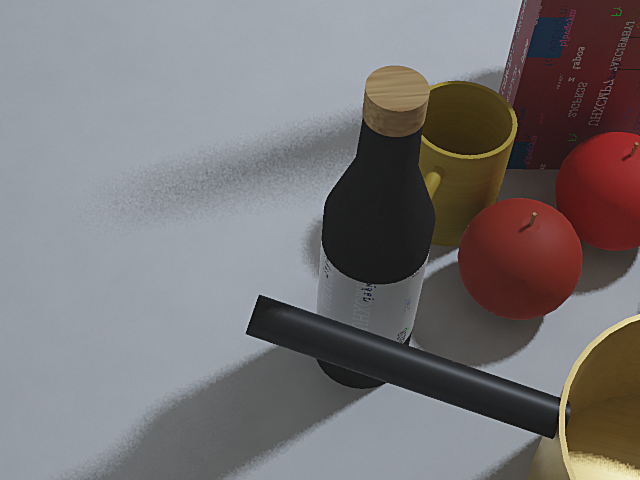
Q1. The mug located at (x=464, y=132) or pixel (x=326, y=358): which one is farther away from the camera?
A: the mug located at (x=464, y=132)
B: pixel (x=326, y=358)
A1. A

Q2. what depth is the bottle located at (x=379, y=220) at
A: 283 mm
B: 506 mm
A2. B

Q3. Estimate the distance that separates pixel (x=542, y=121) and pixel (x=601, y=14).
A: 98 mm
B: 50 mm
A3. A

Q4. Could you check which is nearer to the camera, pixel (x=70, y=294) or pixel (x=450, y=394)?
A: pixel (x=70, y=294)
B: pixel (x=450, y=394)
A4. B

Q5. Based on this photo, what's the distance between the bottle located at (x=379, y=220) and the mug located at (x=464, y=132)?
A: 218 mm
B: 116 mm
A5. A

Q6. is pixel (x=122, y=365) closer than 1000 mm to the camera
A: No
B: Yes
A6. B

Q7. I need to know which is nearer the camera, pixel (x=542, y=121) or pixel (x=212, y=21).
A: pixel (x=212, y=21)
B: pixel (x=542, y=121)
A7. B

